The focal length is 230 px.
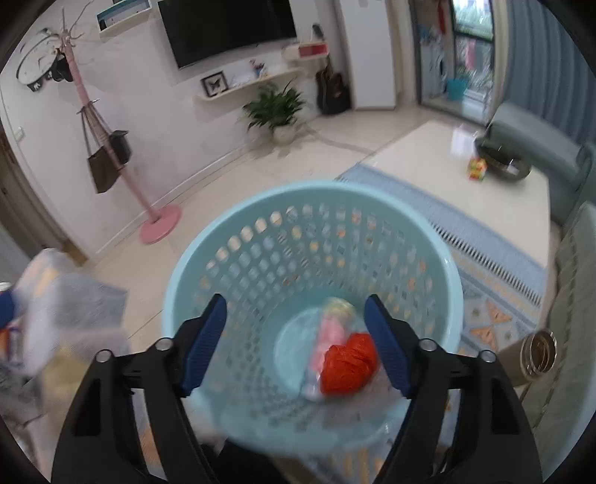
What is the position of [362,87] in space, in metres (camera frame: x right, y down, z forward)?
(0.644, -1.548, 1.850)

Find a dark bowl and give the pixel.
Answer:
(503, 160)

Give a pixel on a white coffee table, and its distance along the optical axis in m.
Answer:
(447, 156), 0.667 m

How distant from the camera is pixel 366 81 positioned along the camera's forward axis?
70.54 inches

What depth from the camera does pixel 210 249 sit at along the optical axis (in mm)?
240

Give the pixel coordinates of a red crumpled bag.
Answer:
(346, 368)

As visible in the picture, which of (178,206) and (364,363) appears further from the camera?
(178,206)

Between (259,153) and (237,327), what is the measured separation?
1.690 meters

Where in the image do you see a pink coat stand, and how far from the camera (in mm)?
(160, 223), 1368 mm

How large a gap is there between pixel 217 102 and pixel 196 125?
234 millimetres

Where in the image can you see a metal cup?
(536, 353)

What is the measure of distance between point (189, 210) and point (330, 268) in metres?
1.380

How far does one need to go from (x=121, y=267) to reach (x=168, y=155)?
2.809 ft

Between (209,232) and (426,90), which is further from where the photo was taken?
(426,90)

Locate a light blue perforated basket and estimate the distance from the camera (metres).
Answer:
(238, 238), 0.260 metres

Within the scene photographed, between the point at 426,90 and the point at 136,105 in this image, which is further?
the point at 426,90

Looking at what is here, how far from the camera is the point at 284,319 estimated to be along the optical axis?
0.343 metres

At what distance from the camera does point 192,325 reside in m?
0.084

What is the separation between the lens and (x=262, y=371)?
0.274 meters

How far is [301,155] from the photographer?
160.1 cm

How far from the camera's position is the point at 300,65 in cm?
163.0

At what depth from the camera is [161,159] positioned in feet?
4.514

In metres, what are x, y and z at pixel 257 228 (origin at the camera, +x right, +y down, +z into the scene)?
(-0.047, -0.016, 0.269)
